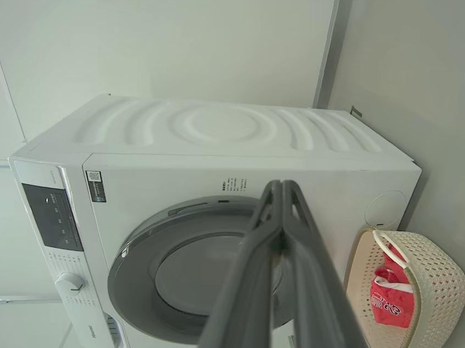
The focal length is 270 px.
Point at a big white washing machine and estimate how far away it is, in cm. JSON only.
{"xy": [144, 176], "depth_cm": 44.7}
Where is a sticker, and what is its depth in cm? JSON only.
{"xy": [96, 187], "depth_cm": 43.9}
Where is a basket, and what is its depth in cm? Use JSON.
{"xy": [412, 343], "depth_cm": 40.7}
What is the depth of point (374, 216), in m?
0.564
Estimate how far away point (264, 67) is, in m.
0.911
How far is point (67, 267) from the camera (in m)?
0.510
